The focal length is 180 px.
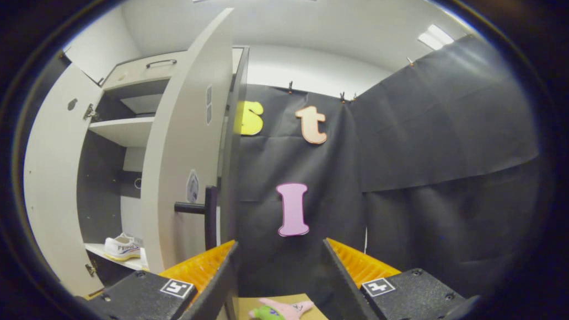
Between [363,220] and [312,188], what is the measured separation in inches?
14.01

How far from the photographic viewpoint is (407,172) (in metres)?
0.665

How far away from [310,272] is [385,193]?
59.8 centimetres

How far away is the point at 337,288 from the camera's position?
0.260 ft

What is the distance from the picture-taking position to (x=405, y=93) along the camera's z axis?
71.2 centimetres

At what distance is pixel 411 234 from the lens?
0.574 m

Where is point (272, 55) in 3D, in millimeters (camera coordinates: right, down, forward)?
(-86, -971, 1206)

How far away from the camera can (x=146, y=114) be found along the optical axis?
57.2cm

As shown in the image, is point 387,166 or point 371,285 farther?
point 387,166

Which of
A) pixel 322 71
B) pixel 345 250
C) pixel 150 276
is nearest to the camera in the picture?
pixel 150 276

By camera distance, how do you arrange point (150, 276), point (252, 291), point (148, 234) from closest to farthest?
point (150, 276) → point (148, 234) → point (252, 291)

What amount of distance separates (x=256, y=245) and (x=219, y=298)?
0.768 m

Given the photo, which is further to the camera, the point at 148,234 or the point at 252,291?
the point at 252,291

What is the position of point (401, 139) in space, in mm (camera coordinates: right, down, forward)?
(572, -126, 721)

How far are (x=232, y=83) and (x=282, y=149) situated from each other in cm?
53.5

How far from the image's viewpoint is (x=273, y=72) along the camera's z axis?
1.117 m

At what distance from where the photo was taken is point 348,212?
2.764ft

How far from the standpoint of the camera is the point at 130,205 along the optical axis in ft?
1.569

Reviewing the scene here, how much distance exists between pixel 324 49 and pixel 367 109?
1056 millimetres

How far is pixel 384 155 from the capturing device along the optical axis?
2.624 feet

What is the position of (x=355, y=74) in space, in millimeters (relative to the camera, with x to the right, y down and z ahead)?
(641, -877, 1315)

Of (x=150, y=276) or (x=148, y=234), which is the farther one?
(x=148, y=234)

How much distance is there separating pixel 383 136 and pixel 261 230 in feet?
2.693
